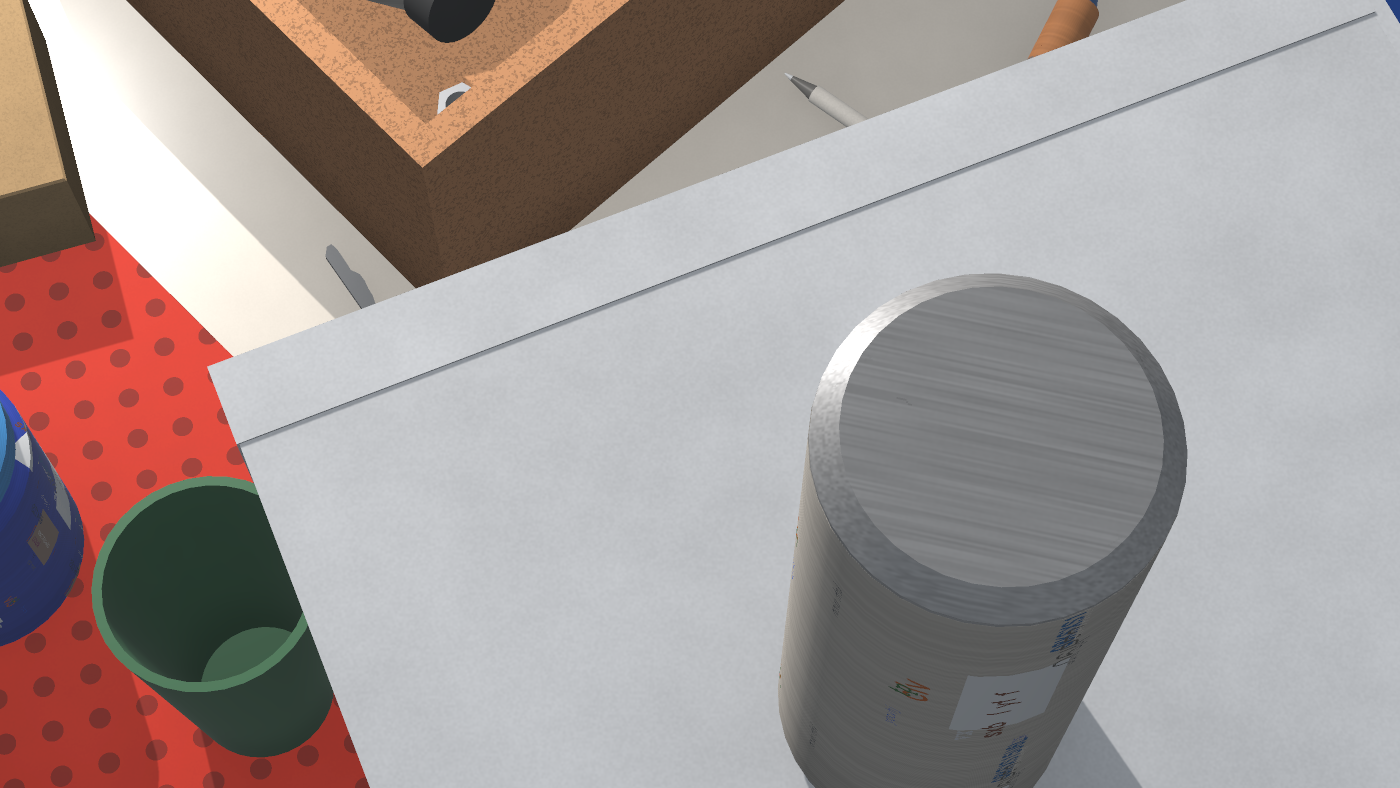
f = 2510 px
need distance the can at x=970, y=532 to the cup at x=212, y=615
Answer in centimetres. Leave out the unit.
53
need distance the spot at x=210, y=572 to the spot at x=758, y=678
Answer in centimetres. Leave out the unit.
37
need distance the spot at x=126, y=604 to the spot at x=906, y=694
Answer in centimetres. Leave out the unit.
44
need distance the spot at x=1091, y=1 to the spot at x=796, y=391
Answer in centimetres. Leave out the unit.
48
